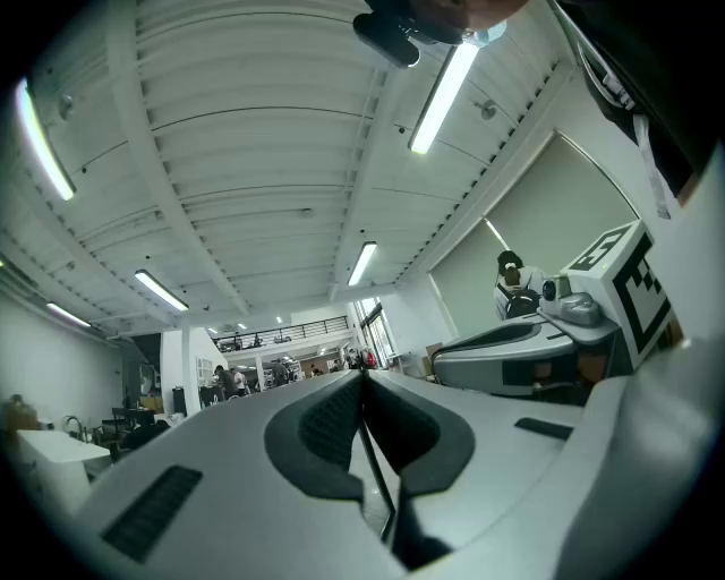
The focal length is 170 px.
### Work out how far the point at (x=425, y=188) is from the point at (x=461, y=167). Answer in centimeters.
About 69.2cm

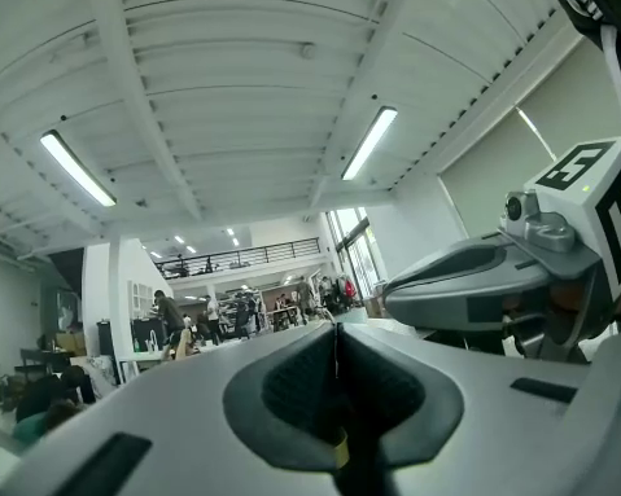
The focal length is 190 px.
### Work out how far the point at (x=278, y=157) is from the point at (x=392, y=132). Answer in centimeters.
About 186.8cm

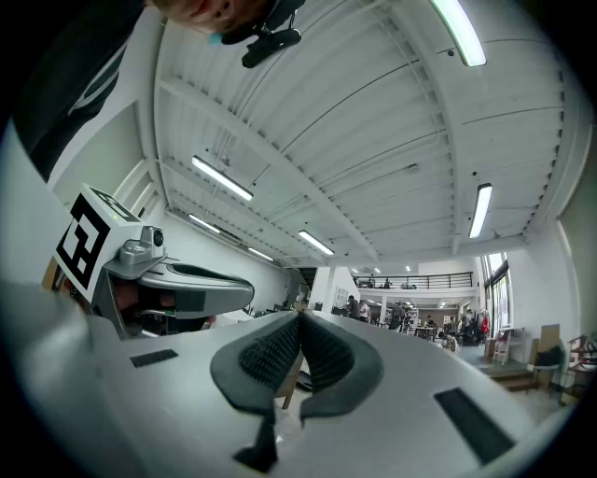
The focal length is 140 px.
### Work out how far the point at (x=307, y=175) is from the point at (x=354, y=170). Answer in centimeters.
About 91.1cm

